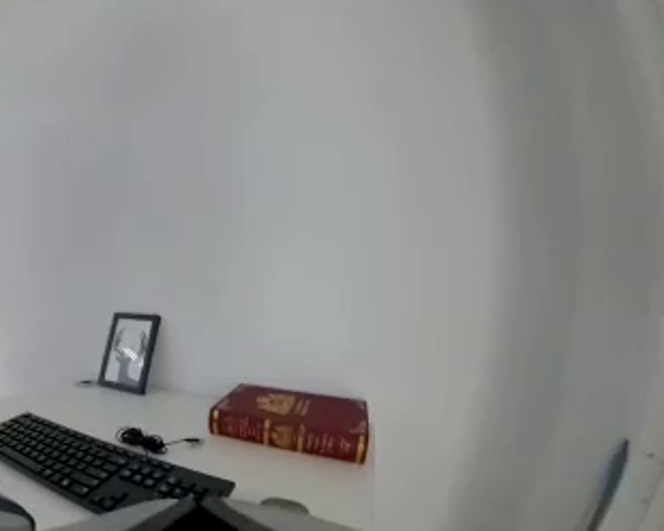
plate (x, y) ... not in the image
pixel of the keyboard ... x=93, y=461
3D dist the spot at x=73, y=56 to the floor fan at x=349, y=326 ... can't see any floor fan
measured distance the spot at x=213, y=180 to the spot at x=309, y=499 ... 66 cm
